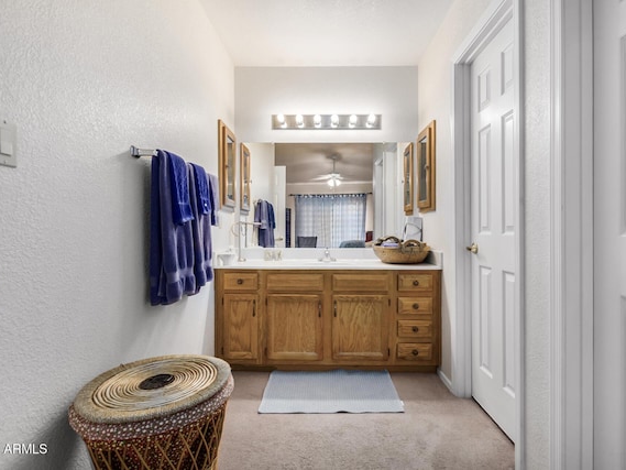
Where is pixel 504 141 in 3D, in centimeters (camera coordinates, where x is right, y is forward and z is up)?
(99, 167, 49)

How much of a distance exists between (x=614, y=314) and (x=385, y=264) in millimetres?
1632

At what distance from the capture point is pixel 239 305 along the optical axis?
245 cm

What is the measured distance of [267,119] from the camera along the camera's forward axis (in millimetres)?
3006

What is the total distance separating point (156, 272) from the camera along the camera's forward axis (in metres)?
1.50

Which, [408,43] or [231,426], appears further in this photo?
[408,43]

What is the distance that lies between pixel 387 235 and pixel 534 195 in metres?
1.71

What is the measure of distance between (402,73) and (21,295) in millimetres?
3042

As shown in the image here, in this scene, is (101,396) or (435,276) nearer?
(101,396)

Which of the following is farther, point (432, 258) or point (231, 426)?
point (432, 258)

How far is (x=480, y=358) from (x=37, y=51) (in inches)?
94.8

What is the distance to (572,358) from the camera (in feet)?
3.56

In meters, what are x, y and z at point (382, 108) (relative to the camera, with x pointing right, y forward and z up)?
(0.63, 2.95, 1.15)

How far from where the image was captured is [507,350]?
5.43 ft

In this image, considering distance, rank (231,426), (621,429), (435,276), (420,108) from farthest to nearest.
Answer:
1. (420,108)
2. (435,276)
3. (231,426)
4. (621,429)

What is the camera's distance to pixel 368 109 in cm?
297

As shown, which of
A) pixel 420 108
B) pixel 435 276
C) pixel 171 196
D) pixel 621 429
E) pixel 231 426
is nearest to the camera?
pixel 621 429

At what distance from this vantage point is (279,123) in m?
3.00

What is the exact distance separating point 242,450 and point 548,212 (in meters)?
1.69

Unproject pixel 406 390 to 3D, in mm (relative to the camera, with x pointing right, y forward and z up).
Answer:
(624, 2159, -1031)

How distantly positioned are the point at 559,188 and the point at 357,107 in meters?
2.17

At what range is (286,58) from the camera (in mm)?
2817

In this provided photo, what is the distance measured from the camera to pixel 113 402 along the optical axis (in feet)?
3.25
